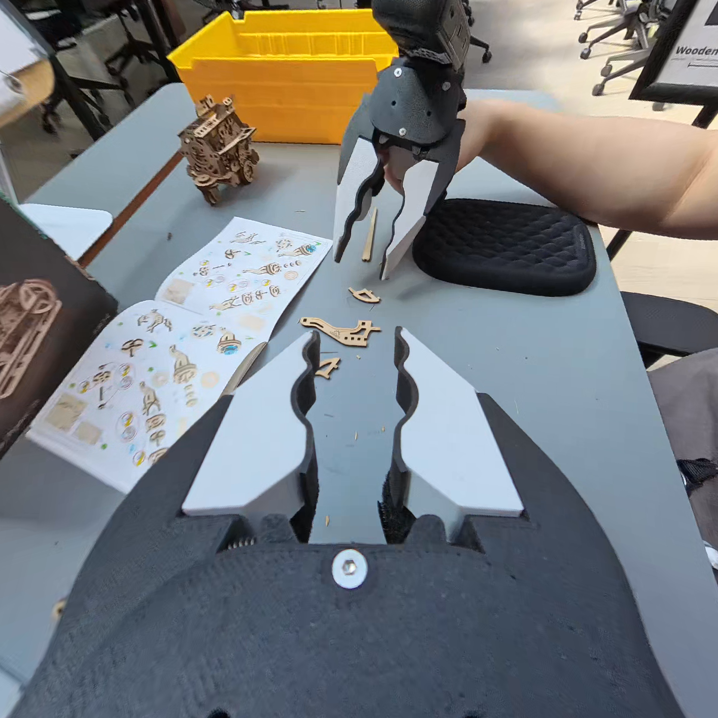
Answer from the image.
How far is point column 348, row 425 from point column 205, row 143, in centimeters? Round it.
36cm.
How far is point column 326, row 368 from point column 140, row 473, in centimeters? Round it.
16cm.
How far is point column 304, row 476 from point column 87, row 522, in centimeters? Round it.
24cm.
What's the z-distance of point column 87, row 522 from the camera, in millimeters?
213mm.
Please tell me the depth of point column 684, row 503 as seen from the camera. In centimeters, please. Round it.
21cm.
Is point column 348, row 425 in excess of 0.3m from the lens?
No.
